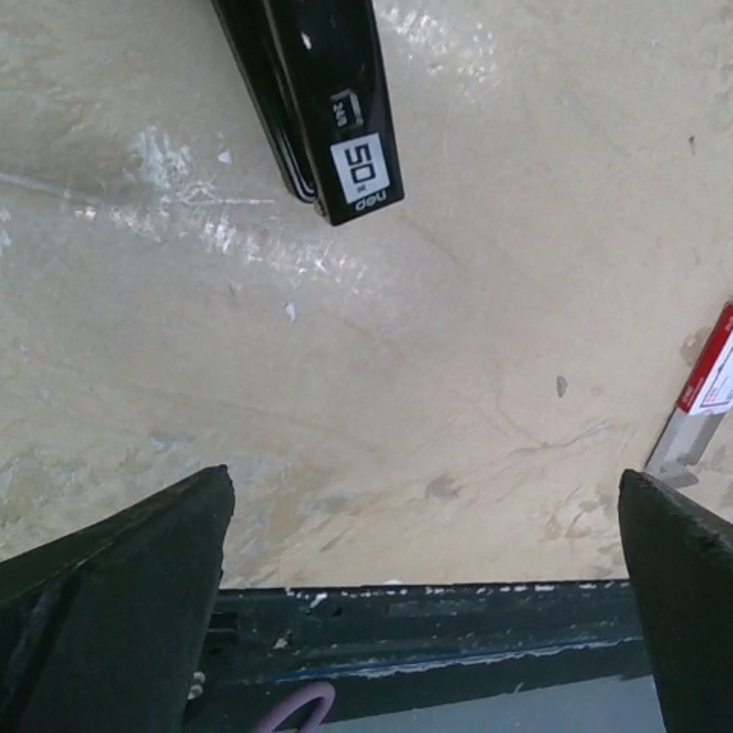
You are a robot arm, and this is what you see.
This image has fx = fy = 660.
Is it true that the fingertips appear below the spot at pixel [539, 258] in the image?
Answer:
Yes.
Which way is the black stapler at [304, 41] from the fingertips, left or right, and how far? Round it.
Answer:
Left 3 cm.
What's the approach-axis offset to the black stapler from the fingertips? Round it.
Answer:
7 cm.
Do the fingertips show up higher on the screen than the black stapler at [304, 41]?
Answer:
No.
